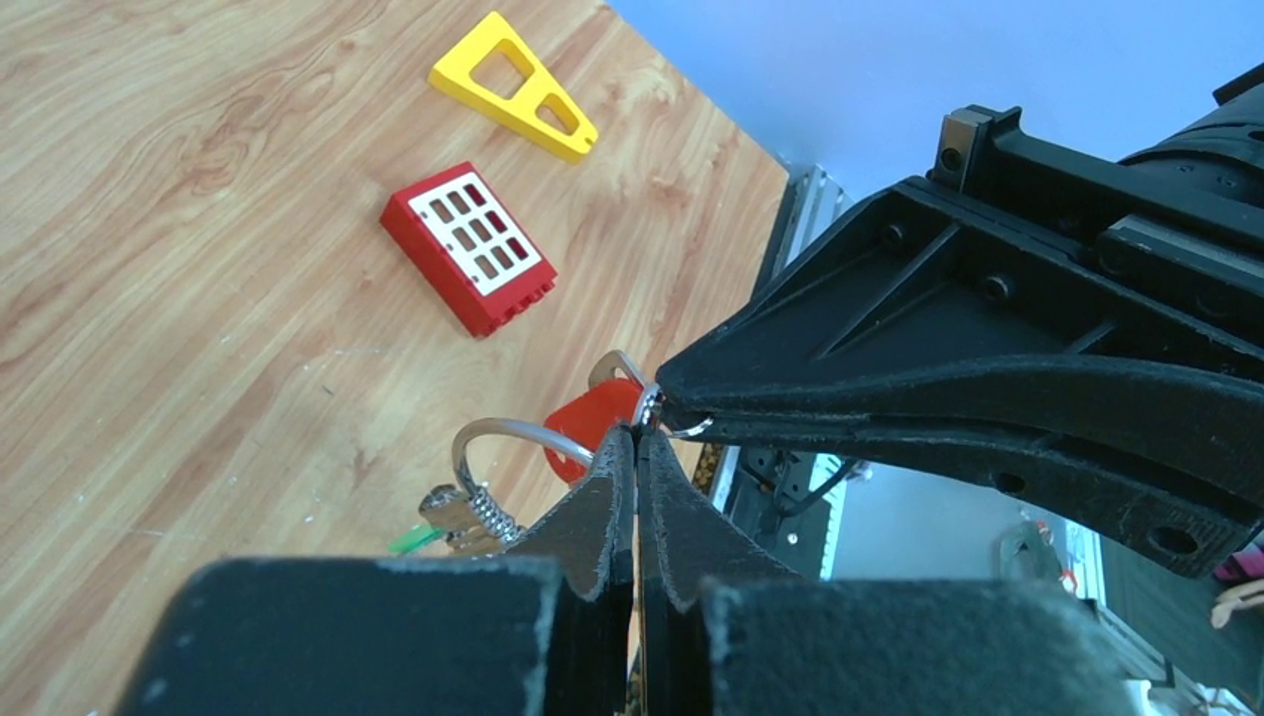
1. Is the small red block at (x=467, y=245) narrow enough to fit between gripper fingers that open to 5cm? Return a boolean.
False
2. When the red tag is the comparison point, does the small red block at (x=467, y=245) sit closer to the camera or farther from it?
Farther
3. Relative to the photo, should the small red block at (x=467, y=245) be pushed down or up so it arrives at the red tag?
Down
